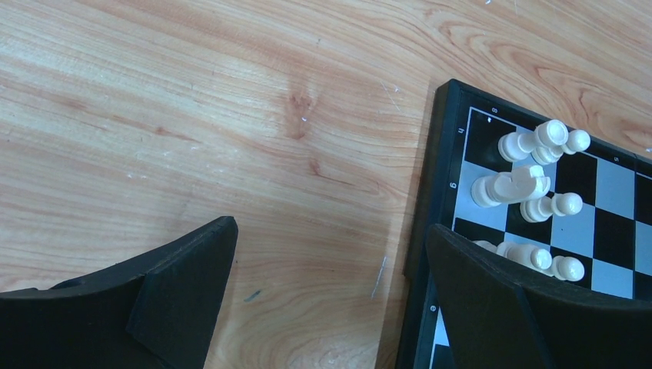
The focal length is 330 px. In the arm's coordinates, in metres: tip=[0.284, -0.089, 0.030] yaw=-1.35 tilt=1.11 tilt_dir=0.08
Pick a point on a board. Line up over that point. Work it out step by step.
Board: at (603, 236)
Going straight down, the gripper lands at: (319, 232)
Error right in the picture: about 0.170 m
Error up in the picture: about 0.004 m
Picture right, in the arm's axes = (cos(yaw), sin(yaw)) = (cos(-1.35), sin(-1.35)) = (0.219, -0.976)
Picture up, in the arm's axes = (-sin(yaw), cos(yaw)) = (0.976, 0.219)
Move = error right * picture right + error up * picture up = 0.170 * (0.219, -0.976) + 0.004 * (0.976, 0.219) = (0.041, -0.165) m
Target = tip + move = (0.284, -0.089) + (0.041, -0.165) = (0.325, -0.254) m
Distance to move = sqrt(0.041^2 + (-0.165)^2) = 0.170 m
Lined up before moving (within 0.02 m)? 0.170 >= 0.02, so no
